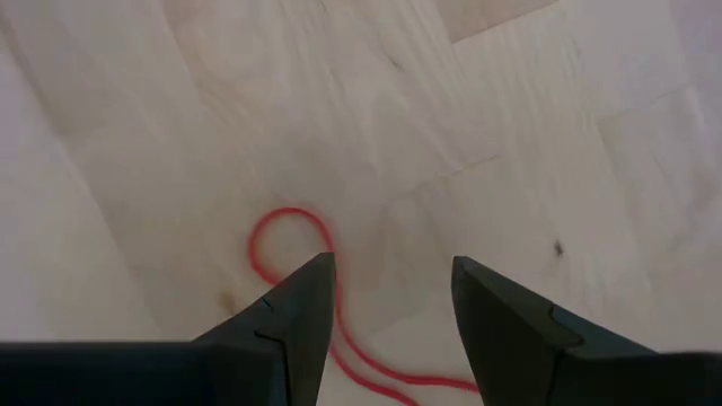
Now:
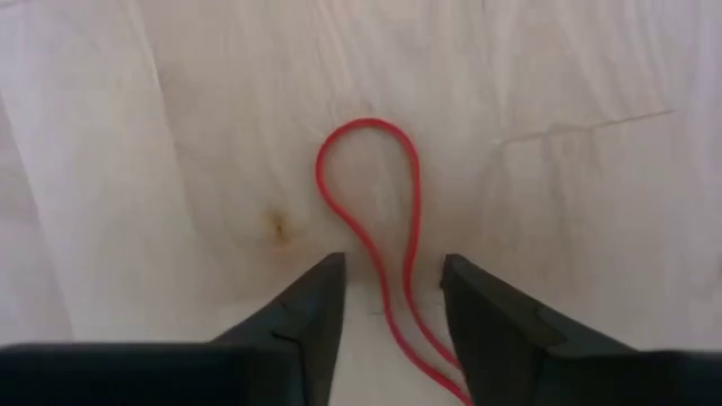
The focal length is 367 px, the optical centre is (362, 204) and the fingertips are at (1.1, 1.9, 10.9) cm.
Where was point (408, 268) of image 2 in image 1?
[339, 312]
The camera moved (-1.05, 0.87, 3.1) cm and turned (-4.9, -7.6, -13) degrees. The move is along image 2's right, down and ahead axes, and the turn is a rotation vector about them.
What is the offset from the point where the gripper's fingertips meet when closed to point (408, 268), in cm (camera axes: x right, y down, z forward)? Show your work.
In image 1: (339, 312)
Lens distortion: small
Corrected for the turn = (339, 312) rotated by (4.9, 7.6, 13) degrees = (368, 276)
Shift in x = 368 − 408 = -40 px
Pixels from centre = 368 − 362 = 6 px
Depth = (focal length × move right − pixels from centre × move ahead) ÷ shift = (367 × (-1.05) − 6 × 3.1) ÷ (-40) = (-385.35 − 18.6) ÷ (-40) = -403.95 ÷ (-40) = 10.1 cm
Right of the camera = (x − centre x) × depth ÷ focal length = (408 − 362) × 10.1 ÷ 367 = 1.3 cm
Down from the camera = (y − centre y) × depth ÷ focal length = (268 − 204) × 10.1 ÷ 367 = 1.8 cm
Offset = (right, down, depth) − fingertips = (1.3, 1.8, 10.1) − (1.1, 1.9, 10.9) = (0.2, -0.1, -0.8) cm
Between the fingers? yes
